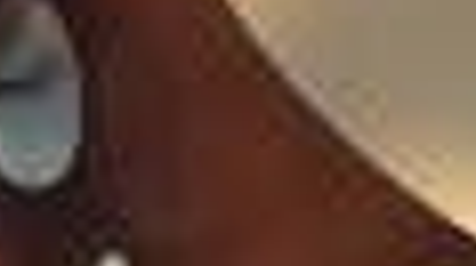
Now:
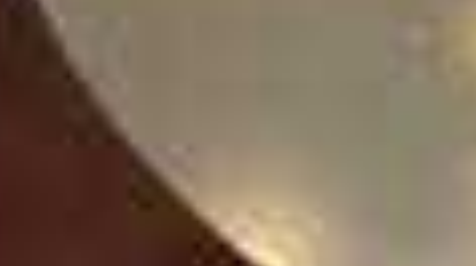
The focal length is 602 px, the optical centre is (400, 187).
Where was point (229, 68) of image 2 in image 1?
[398, 35]
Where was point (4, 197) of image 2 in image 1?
[228, 202]
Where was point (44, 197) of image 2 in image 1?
[265, 200]
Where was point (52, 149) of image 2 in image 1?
[269, 155]
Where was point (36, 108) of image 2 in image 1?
[252, 120]
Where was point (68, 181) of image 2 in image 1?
[286, 183]
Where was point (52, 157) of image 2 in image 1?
[270, 162]
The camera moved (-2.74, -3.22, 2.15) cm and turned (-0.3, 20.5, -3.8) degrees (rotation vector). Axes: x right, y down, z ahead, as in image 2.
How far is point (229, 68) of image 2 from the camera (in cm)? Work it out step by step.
Match in image 1: (398, 35)
Lens distortion: small
Corrected for the turn = (398, 35) rotated by (0.3, -20.5, 3.8) degrees = (184, 14)
Disparity in y = 14 - 68 = -54 px
Pixels from centre = 14 - 187 = -173 px
Depth = (focal length * move down - pixels from centre * move ahead) / disparity = (602 * (-3.22) - (-173) * 2.15) / (-54) = (-1938.44 - (-371.95)) / (-54) = -1566.49 / (-54) = 29.0 cm
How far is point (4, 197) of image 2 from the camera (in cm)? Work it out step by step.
Match in image 1: (228, 202)
Lens distortion: too large to triangulate
Estimated depth ≈ 108.8 cm
